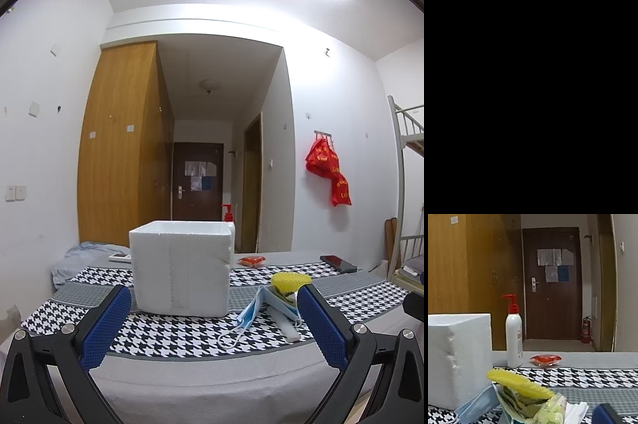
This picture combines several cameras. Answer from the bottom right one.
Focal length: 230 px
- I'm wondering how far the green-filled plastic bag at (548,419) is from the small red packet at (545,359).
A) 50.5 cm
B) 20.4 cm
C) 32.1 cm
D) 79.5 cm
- C
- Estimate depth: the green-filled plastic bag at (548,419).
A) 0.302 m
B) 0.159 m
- A
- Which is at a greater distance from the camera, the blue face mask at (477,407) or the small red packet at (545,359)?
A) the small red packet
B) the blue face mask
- A
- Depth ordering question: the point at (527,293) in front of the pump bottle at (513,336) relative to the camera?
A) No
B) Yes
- A
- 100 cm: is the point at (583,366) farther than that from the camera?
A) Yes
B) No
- B
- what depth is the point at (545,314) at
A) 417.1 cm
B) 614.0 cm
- A
